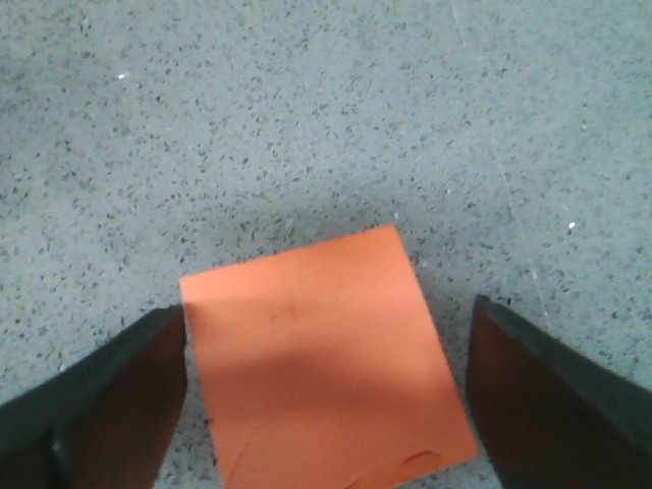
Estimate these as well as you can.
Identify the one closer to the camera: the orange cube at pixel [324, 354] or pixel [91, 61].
orange cube at pixel [324, 354]
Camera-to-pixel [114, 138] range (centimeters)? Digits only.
20.4
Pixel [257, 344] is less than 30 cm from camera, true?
Yep
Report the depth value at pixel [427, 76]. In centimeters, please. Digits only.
23.1
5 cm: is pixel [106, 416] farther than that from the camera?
Yep
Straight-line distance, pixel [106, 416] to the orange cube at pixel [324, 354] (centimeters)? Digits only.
5.7
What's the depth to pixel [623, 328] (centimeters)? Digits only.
19.9
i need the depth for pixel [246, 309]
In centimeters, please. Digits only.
12.5
